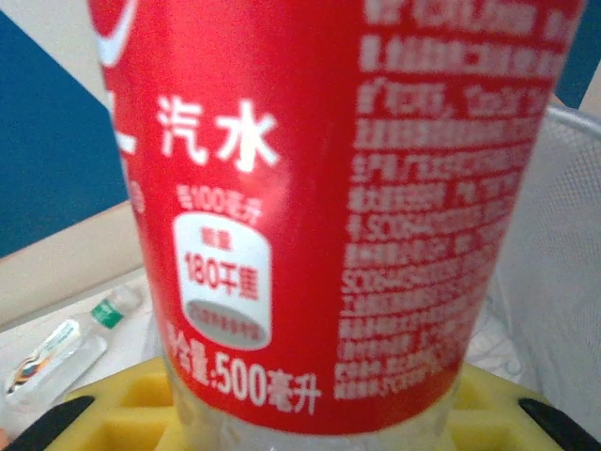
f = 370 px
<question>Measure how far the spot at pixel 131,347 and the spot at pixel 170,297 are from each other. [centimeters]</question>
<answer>Roughly 55.8 cm</answer>
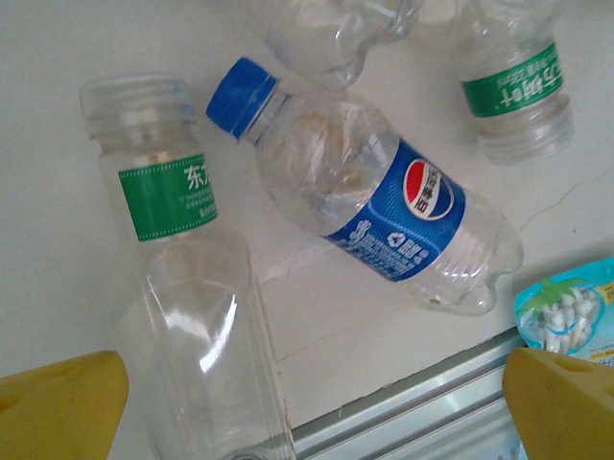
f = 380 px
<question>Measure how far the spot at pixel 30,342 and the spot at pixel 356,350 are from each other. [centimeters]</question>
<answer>Roughly 17.9 cm</answer>
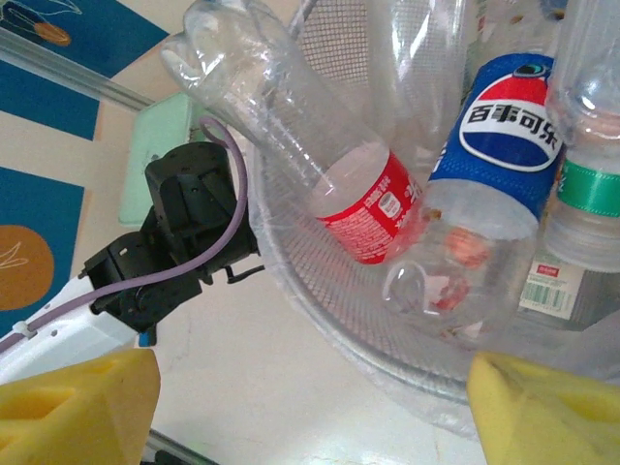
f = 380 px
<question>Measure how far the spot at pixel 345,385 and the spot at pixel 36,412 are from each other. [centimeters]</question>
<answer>Roughly 44.8 cm</answer>
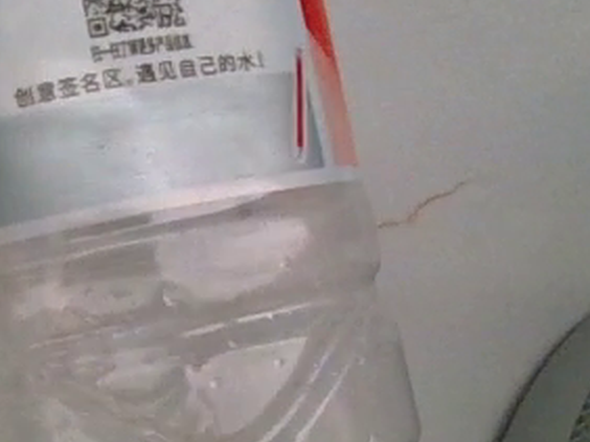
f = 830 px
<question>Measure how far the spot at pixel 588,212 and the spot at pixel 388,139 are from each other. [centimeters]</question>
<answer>Roughly 7.0 cm</answer>
